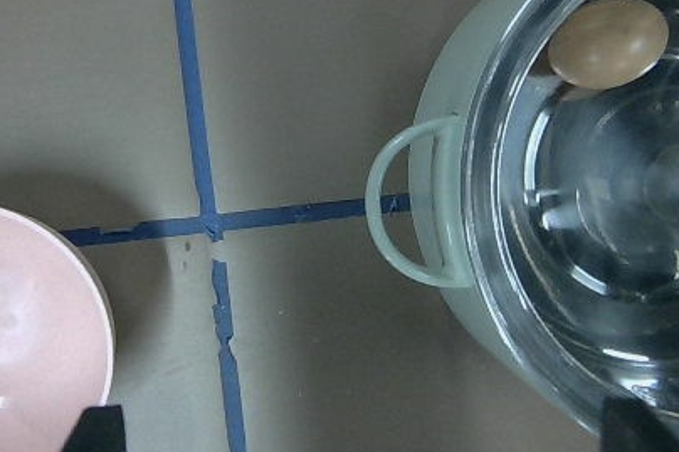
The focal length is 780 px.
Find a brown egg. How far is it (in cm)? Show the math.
Position in the image: (612, 41)
Opposite edges: (570, 83), (649, 4)
Size in pixels = sqrt((649 - 570)**2 + (83 - 4)**2) = 112 px
Physical size ~ 5.4 cm
Distance = focal length * physical size / size in pixels = 780 * 5.4 / 112 = 37.6 cm
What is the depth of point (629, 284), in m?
0.434
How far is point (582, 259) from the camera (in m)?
0.435
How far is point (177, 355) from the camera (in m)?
0.480
